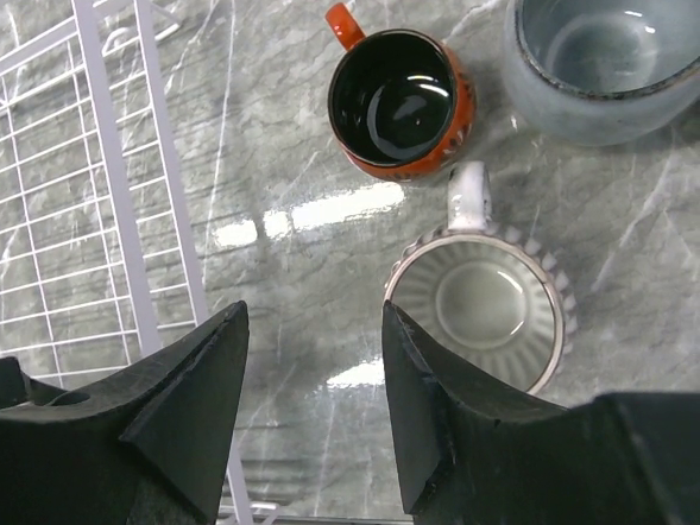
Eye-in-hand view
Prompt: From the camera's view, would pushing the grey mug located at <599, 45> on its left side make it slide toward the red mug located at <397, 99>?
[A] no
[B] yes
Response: A

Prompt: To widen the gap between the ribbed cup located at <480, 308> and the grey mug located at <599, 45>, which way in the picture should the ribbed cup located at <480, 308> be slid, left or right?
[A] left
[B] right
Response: A

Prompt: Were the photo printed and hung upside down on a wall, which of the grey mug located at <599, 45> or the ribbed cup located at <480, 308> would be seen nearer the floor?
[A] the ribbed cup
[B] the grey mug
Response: B

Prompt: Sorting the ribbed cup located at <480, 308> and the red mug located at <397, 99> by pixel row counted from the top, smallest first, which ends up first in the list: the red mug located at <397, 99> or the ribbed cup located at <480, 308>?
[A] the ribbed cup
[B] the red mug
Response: B

